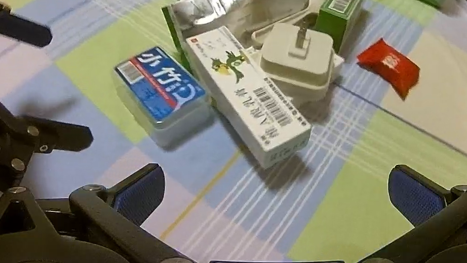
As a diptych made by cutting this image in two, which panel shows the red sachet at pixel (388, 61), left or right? right
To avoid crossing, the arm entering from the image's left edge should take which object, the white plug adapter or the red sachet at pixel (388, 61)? the white plug adapter
